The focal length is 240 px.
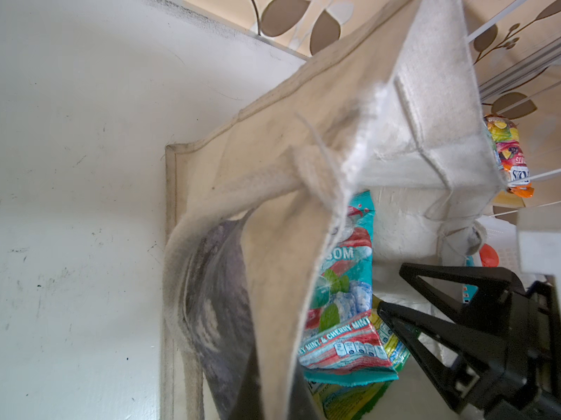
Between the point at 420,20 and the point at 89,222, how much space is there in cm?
32.7

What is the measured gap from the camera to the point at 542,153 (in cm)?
63.8

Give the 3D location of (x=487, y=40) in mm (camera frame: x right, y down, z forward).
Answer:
(494, -380, 570)

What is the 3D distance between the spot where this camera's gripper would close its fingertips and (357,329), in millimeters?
145

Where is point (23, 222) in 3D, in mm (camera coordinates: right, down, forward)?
(-260, 12, 231)

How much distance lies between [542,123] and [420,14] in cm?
84.8

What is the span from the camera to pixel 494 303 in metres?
0.21

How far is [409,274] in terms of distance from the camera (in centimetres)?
25.3

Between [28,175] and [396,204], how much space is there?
38.7cm

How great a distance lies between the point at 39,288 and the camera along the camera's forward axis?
0.22 metres

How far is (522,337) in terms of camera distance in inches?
6.45

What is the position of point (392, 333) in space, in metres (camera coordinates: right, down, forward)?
(0.109, 0.113, 0.233)

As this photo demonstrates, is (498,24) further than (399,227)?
Yes

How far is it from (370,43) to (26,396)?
0.36 metres

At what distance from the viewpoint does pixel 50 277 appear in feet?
0.76

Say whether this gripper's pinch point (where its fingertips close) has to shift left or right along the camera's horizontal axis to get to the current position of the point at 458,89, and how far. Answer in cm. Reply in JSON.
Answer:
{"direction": "right", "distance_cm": 9.3}

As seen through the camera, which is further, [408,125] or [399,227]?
[399,227]

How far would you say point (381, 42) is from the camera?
0.09 meters

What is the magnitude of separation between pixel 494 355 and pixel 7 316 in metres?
0.40

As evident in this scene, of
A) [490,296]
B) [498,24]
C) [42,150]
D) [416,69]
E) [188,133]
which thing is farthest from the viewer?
[498,24]

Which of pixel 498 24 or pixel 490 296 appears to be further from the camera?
pixel 498 24

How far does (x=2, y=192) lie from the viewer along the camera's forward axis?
0.23m

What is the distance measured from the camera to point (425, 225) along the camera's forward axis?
0.778ft

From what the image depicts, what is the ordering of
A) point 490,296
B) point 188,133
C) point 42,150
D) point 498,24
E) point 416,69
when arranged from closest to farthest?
point 416,69
point 490,296
point 42,150
point 188,133
point 498,24

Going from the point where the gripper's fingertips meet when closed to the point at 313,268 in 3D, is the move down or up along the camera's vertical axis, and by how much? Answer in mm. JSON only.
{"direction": "up", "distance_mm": 34}

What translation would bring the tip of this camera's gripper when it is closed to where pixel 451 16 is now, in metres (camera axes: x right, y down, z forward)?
(0.075, -0.126, 0.005)

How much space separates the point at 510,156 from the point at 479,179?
0.39m
